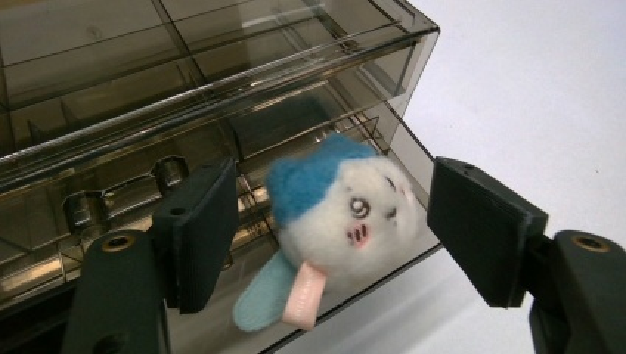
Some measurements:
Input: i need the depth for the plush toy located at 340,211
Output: The plush toy located at 340,211 sits about 0.107m away.
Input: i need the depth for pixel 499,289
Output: Pixel 499,289 sits about 0.076m away.
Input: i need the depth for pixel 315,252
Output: Pixel 315,252 sits about 0.105m away.
